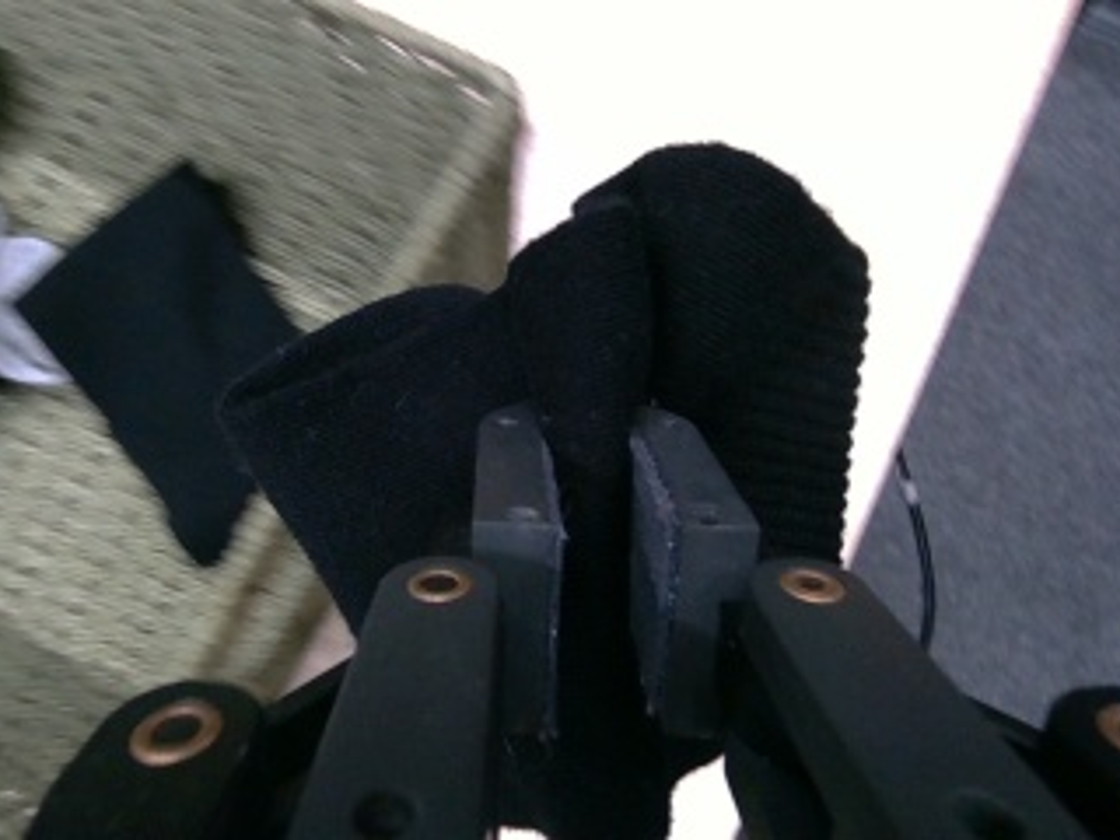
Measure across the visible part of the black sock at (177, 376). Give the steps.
True span ≈ 7.3 cm
Edge pixels: (110, 423), (277, 308)
Span in the image = sqrt((277 - 110)^2 + (423 - 308)^2) = 203 px
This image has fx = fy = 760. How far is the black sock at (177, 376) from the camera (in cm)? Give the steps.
Depth = focal length * true span / span in the image = 760 * 7.3 / 203 = 27.3 cm
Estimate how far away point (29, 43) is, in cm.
31.3
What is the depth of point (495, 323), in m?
0.117
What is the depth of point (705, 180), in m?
0.110
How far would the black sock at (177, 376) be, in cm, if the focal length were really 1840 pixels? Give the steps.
Depth = focal length * true span / span in the image = 1840 * 7.3 / 203 = 66.2 cm
